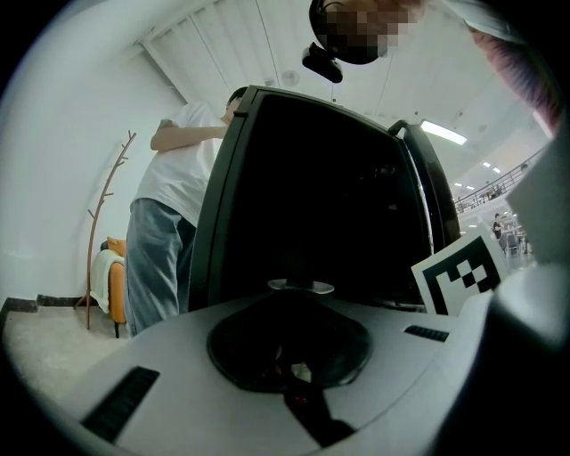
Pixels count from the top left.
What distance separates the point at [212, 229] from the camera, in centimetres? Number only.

11.8

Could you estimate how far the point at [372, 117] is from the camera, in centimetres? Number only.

155.7

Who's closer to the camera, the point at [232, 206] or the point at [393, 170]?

point at [232, 206]

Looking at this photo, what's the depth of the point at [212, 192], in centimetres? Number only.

12.6

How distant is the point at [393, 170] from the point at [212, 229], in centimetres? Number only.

35.2

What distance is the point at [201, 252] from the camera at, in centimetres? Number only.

11.2

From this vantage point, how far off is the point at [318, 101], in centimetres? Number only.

19.4

